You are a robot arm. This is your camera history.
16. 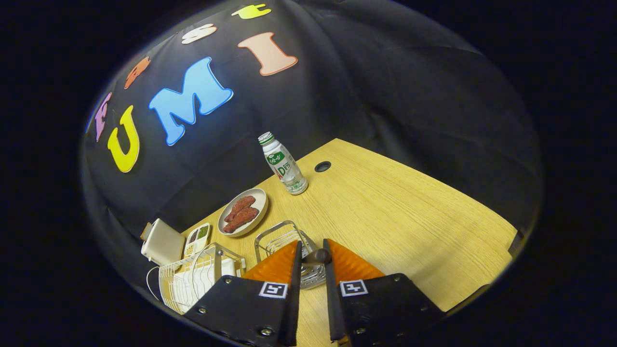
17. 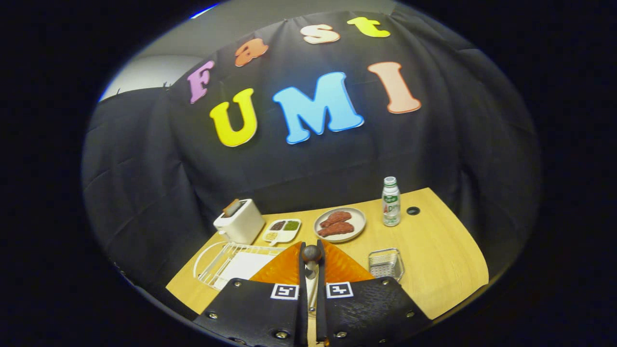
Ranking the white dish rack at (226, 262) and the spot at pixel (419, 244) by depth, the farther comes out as the white dish rack at (226, 262).
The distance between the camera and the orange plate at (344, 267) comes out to 93 mm.
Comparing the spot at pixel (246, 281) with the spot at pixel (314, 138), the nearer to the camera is the spot at pixel (246, 281).
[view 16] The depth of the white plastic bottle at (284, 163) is 364 mm.
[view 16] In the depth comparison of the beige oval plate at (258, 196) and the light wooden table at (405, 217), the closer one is the light wooden table.
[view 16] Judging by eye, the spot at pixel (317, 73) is 512 mm from the camera.
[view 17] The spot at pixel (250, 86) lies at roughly 601 mm from the camera.
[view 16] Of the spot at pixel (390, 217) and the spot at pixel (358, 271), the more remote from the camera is the spot at pixel (390, 217).
